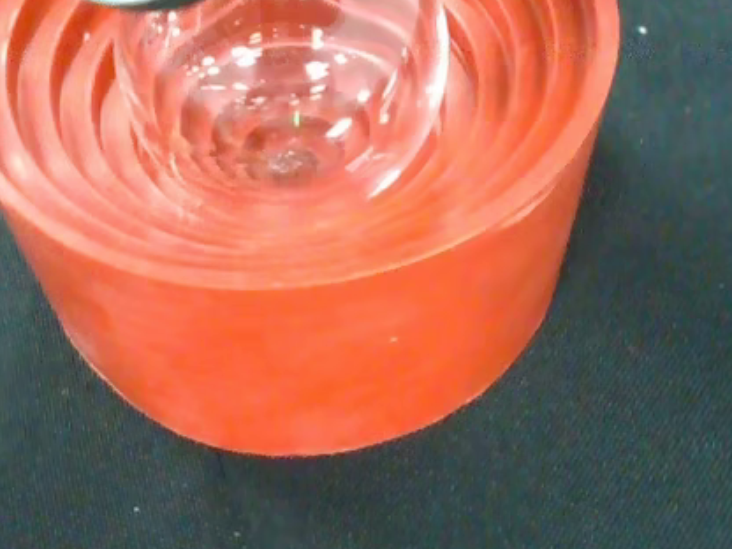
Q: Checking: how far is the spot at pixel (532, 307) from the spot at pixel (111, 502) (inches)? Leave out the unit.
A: 2.9
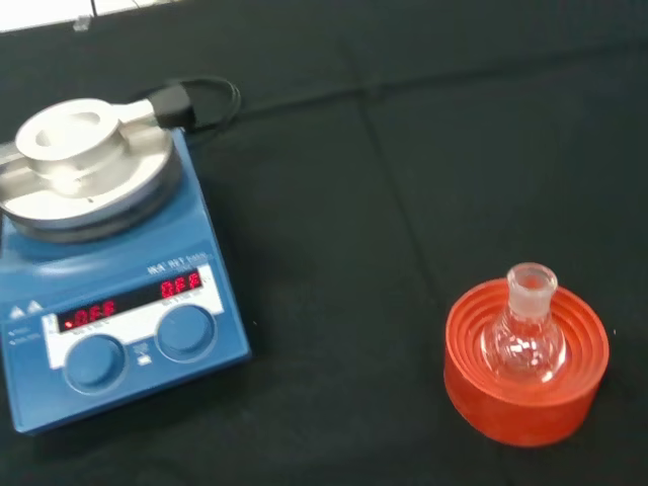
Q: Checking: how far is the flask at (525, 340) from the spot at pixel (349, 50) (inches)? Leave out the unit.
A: 19.2
